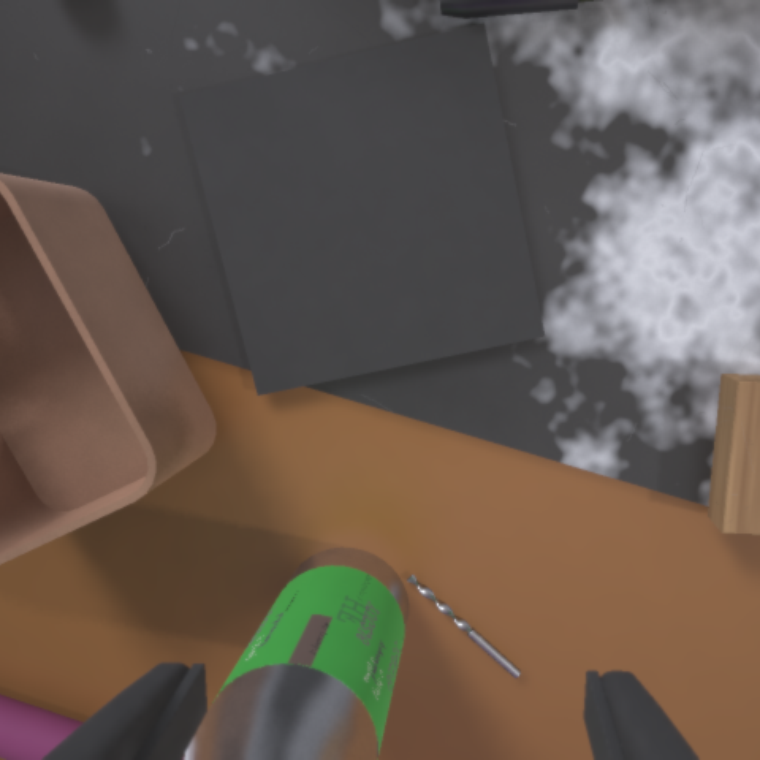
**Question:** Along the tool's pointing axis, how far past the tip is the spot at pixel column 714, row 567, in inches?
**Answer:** Roughly 4 in

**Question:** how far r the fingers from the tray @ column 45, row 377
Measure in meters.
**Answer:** Roughly 0.17 m

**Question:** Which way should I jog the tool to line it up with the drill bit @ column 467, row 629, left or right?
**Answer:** Right

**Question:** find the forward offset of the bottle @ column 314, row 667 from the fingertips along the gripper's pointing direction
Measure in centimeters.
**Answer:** Roughly 4 cm

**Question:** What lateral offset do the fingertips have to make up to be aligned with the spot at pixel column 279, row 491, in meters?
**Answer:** 0.05 m left

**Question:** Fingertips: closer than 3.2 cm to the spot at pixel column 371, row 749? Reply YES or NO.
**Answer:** NO

